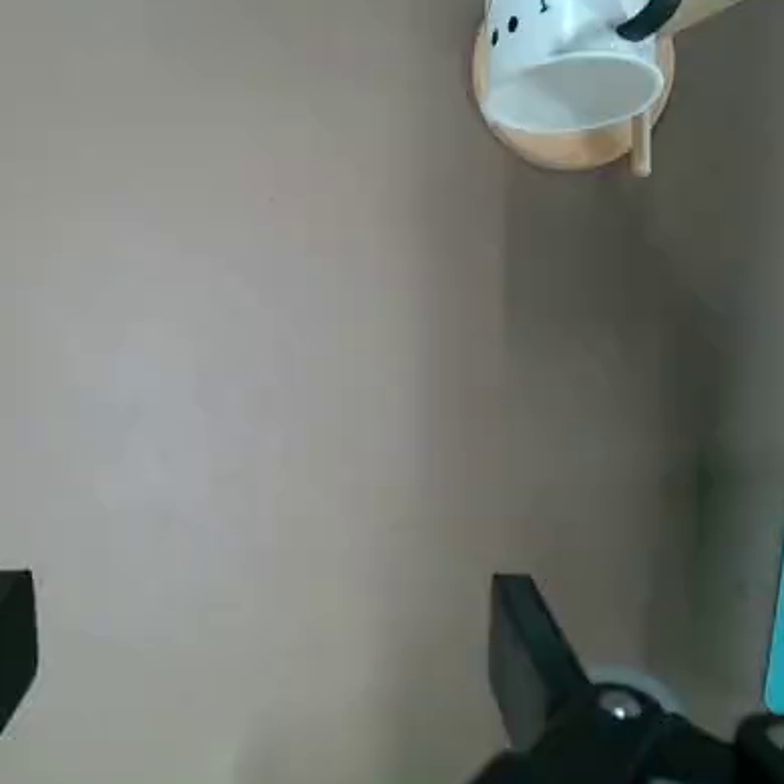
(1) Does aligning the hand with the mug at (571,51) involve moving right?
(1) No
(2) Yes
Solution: 2
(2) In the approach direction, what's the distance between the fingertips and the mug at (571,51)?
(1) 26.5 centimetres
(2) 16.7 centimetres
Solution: 1
